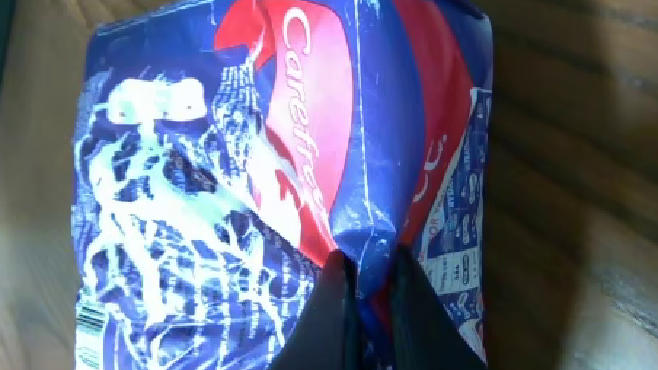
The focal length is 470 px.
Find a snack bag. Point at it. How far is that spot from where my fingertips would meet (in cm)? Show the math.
Where the fingertips would meet: pixel (360, 289), depth ≈ 9.5 cm
Snack bag: pixel (286, 104), depth ≈ 9.1 cm
Forward = object depth - fingertip depth = 9.1 - 9.5 = -0.4 cm
Right of the fingertips ≈ -1.4 cm
Down from the fingertips ≈ -3.7 cm
Straight-line distance = √(forward² + right² + down²) = √((-0.4)² + (-1.4)² + (-3.7)²) = 4.0 cm
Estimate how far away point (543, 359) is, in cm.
11.5
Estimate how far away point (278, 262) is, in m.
0.098
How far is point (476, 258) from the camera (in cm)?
11.0
